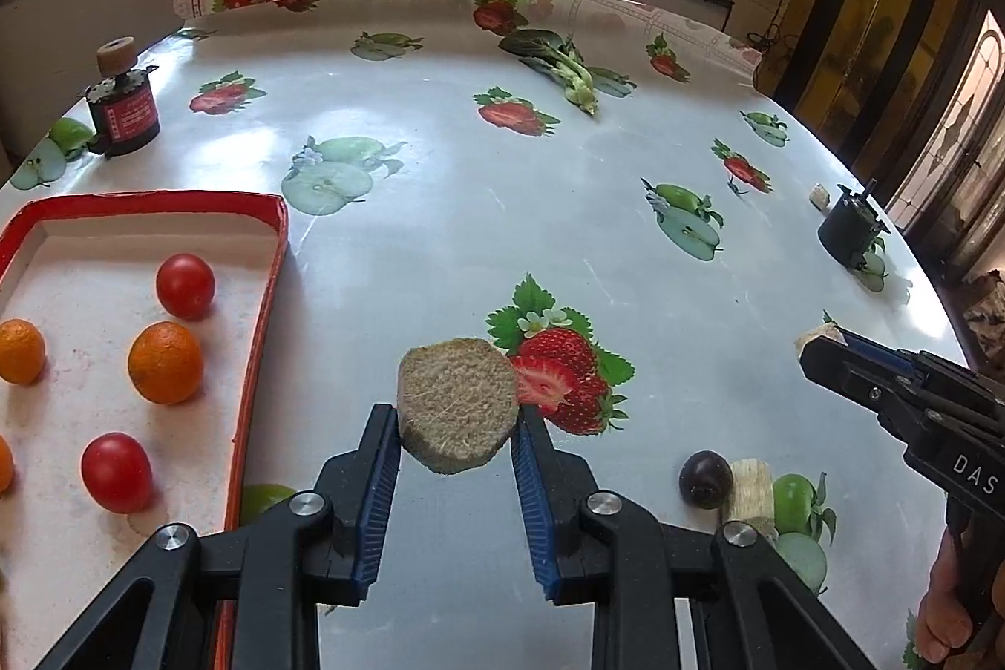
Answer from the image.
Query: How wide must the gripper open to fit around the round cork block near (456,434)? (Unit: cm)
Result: 3.0 cm.
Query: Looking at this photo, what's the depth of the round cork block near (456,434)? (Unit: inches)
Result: 4.1 in.
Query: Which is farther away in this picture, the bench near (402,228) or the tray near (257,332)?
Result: The bench.
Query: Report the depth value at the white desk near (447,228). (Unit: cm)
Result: 27.7 cm.
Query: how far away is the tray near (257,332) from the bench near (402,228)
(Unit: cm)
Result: 11.9 cm.
